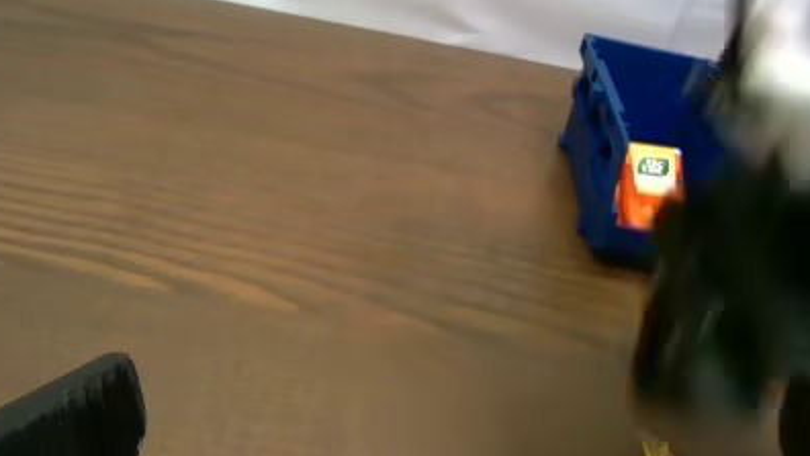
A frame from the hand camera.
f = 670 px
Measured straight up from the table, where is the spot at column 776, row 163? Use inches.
6.4 inches

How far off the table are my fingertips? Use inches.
6.5 inches

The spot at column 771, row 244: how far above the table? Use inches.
6.1 inches

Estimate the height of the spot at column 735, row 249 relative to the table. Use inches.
5.7 inches

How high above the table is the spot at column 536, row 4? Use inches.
2.3 inches

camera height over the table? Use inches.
9.6 inches

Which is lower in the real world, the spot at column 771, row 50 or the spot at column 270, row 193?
the spot at column 270, row 193

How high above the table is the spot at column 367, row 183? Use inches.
0.0 inches

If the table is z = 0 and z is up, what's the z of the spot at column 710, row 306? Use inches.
5.2 inches

